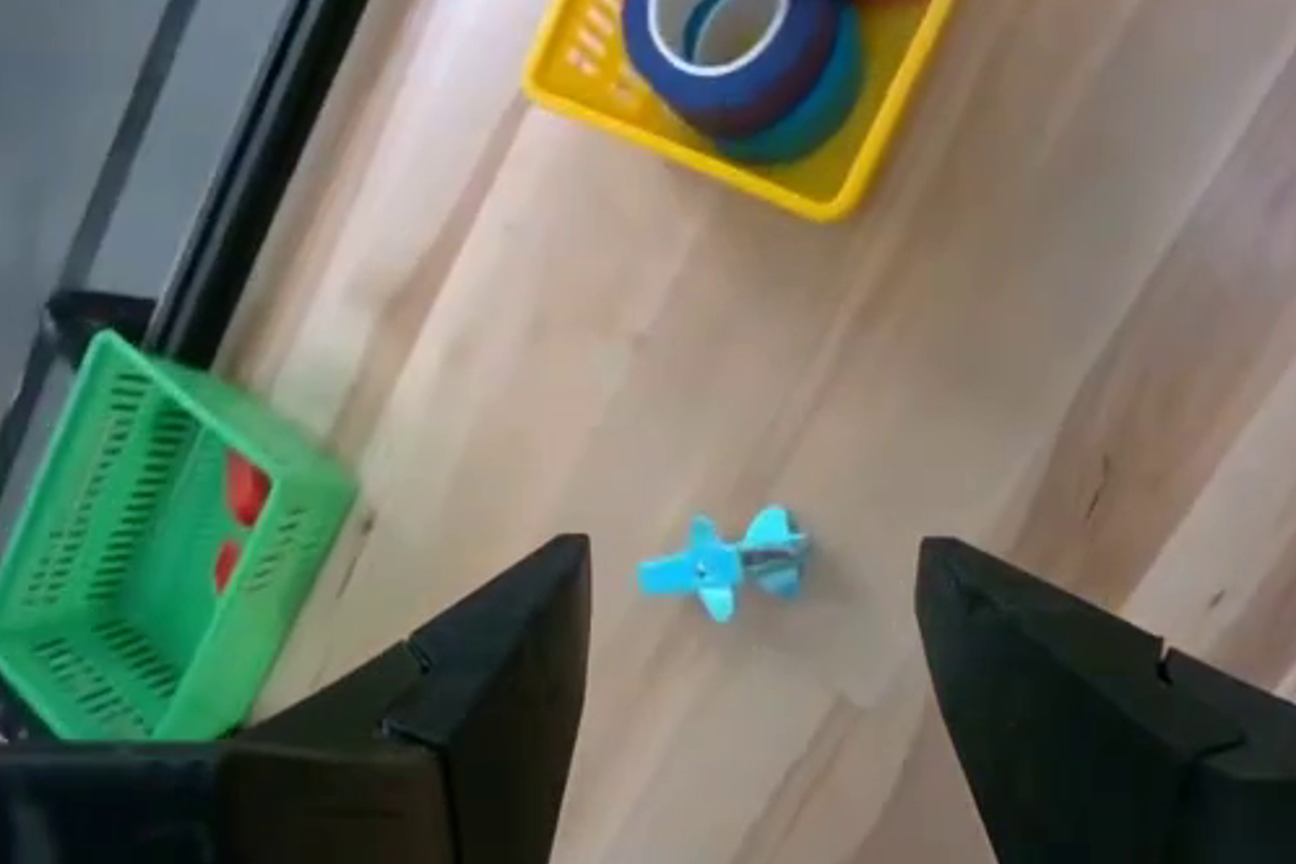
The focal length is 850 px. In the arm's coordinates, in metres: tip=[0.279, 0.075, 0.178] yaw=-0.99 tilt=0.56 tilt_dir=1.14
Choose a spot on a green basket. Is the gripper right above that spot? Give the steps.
Green basket: at (152, 555)
Going straight down, the gripper lands at: (888, 564)
Offset right in the image ≈ -0.333 m
Offset up in the image ≈ 0.003 m
Image right, in the arm's axes = (cos(yaw), sin(yaw)) = (cos(-0.99), sin(-0.99)) = (0.549, -0.836)
Image up, in the arm's axes = (-sin(yaw), cos(yaw)) = (0.836, 0.549)
Move = offset right × image right + offset up × image up = -0.333 × (0.549, -0.836) + 0.003 × (0.836, 0.549) = (-0.180, 0.280) m
Target = tip + move = (0.279, 0.075) + (-0.180, 0.280) = (0.099, 0.355) m
Distance to move = √((-0.180)² + 0.280²) = 0.333 m
Lined up (within 0.02 m)? 0.333 ≥ 0.02, so no
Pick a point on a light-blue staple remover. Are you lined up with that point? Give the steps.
Light-blue staple remover: at (722, 566)
Going straight down, the gripper lands at: (888, 564)
Offset right in the image ≈ -0.045 m
Offset up in the image ≈ -0.001 m
Image right, in the arm's axes = (cos(yaw), sin(yaw)) = (cos(-0.99), sin(-0.99)) = (0.549, -0.836)
Image up, in the arm's axes = (-sin(yaw), cos(yaw)) = (0.836, 0.549)
Move = offset right × image right + offset up × image up = -0.045 × (0.549, -0.836) + (-0.001) × (0.836, 0.549) = (-0.026, 0.037) m
Target = tip + move = (0.279, 0.075) + (-0.026, 0.037) = (0.253, 0.112) m
Distance to move = √((-0.026)² + 0.037²) = 0.045 m
Lined up (within 0.02 m)? 0.045 ≥ 0.02, so no
